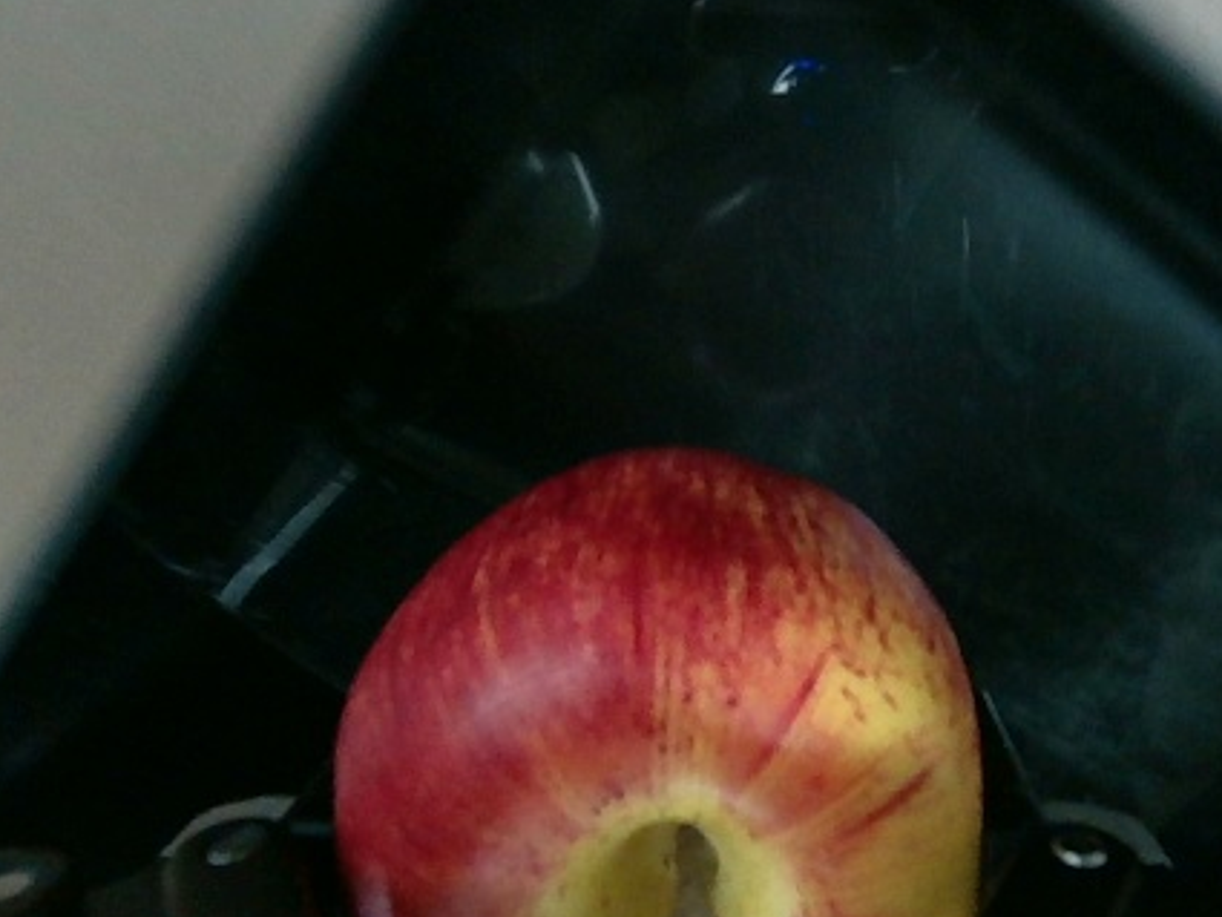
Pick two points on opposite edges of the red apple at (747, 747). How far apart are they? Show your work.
Real size ≈ 6.8 cm
Opposite edges: (337, 747), (979, 747)
Size in pixels = 979 − 337 = 642 px
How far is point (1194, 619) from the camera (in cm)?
25.8
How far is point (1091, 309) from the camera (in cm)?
24.0
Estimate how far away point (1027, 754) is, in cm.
27.1
